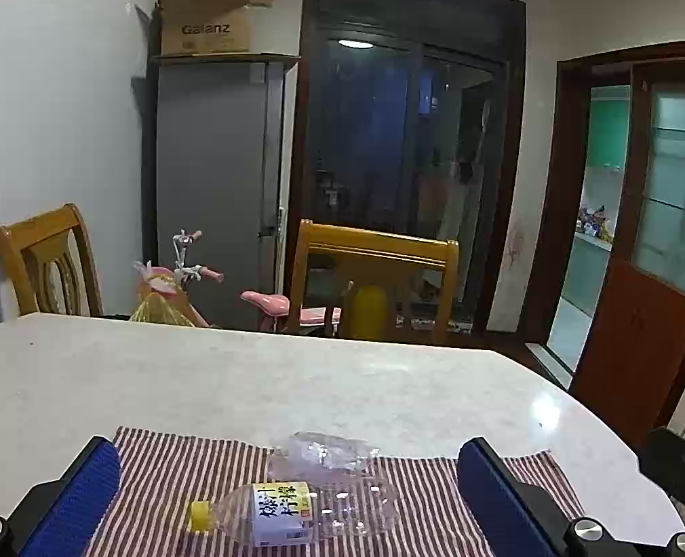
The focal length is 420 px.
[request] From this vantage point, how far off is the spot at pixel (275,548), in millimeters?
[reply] 347 mm.
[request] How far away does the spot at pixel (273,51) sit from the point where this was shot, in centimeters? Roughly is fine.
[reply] 232 cm.
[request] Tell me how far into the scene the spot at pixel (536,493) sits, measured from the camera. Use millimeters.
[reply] 80 mm.
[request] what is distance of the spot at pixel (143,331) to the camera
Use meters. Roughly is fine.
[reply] 0.76 m.
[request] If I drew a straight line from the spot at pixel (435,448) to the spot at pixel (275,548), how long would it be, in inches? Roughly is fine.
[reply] 11 in.
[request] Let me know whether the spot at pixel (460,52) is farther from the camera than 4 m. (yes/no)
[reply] No.
